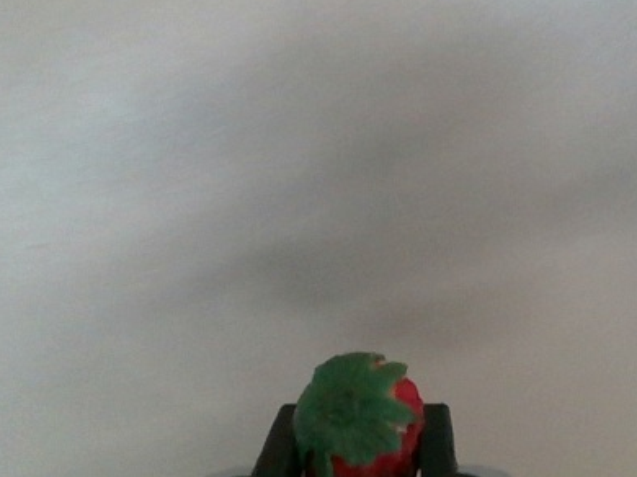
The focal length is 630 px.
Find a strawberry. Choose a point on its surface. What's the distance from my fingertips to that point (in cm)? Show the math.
Where the fingertips would meet: at (364, 437), depth ≈ 16.4 cm
Strawberry: at (360, 409), depth ≈ 14.1 cm
Forward = object depth − fingertip depth = 14.1 − 16.4 = -2.3 cm
Right of the fingertips ≈ 0.1 cm
Down from the fingertips ≈ -1.4 cm
Total distance = √(forward² + right² + down²) = √((-2.3)² + 0.1² + (-1.4)²) = 2.7 cm
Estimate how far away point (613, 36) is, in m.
0.222
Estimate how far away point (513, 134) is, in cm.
23.9
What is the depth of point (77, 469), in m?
0.327
